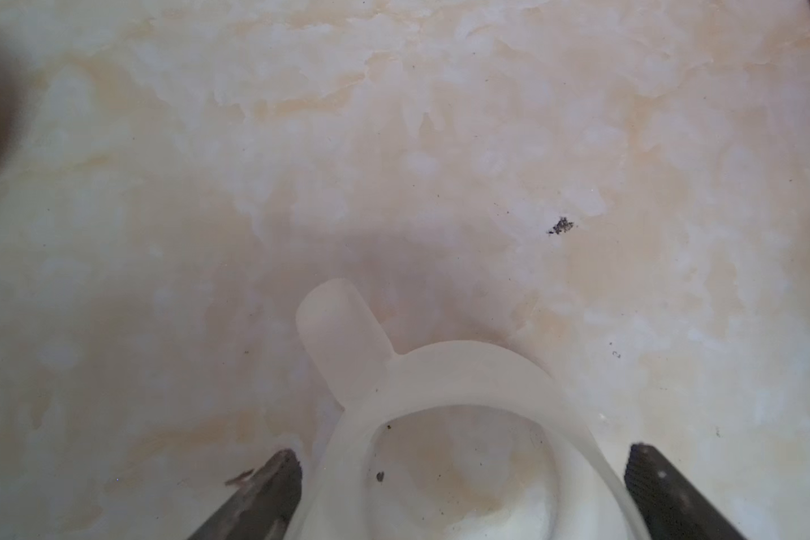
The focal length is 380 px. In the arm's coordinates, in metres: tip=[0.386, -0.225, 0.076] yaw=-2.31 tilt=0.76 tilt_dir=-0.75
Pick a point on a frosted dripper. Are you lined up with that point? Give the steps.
Frosted dripper: at (456, 383)
Spot straight below the gripper: (453, 441)
Offset right in the picture: about 0.001 m
Offset up in the picture: about 0.021 m
Picture right, in the arm's axes = (cos(yaw), sin(yaw)) = (cos(-2.31), sin(-2.31)) = (-0.674, -0.739)
Picture up, in the arm's axes = (-sin(yaw), cos(yaw)) = (0.739, -0.674)
Move = offset right * picture right + offset up * picture up = 0.001 * (-0.674, -0.739) + 0.021 * (0.739, -0.674) = (0.015, -0.015) m
Target = tip + move = (0.386, -0.225) + (0.015, -0.015) = (0.401, -0.240) m
Distance to move = sqrt(0.015^2 + (-0.015)^2) = 0.021 m
Lined up (within 0.02 m)? 0.021 >= 0.02, so no
